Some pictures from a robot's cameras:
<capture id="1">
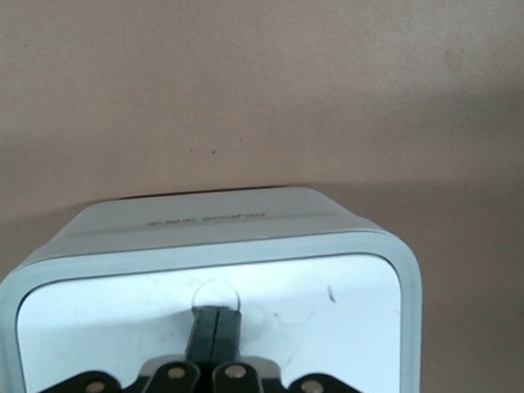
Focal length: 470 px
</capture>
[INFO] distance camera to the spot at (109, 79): 25cm
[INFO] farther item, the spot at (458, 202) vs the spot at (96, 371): the spot at (458, 202)
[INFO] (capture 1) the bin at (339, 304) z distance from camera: 16cm
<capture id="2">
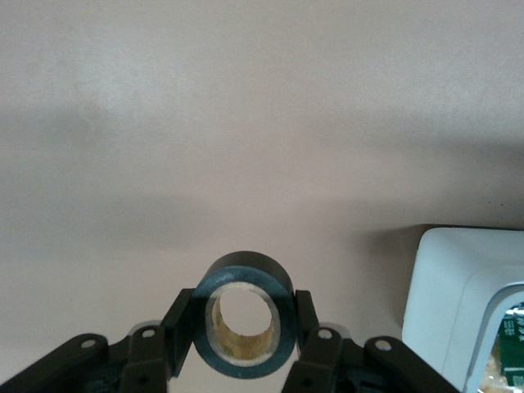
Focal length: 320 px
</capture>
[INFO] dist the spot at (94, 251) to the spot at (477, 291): 35cm
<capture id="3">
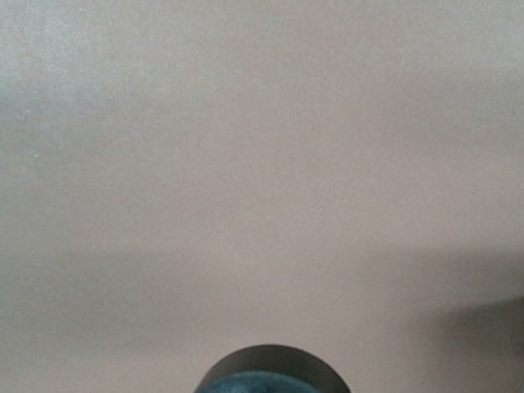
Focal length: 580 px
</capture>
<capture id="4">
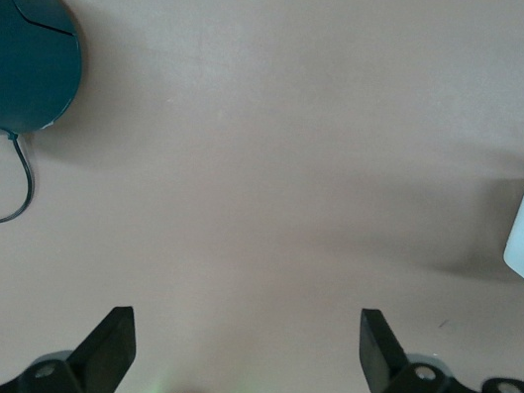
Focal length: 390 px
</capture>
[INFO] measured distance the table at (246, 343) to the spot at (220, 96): 42cm
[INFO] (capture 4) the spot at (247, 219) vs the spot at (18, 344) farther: the spot at (18, 344)
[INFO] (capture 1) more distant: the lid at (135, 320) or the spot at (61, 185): the spot at (61, 185)
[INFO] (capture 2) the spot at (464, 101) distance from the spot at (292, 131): 15cm
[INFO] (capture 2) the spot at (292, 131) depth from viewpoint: 29cm
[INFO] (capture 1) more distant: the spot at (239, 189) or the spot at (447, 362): the spot at (447, 362)
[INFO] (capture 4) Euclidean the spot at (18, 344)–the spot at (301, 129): 64cm
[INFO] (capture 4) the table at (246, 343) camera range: 67cm
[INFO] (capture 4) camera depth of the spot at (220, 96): 58cm
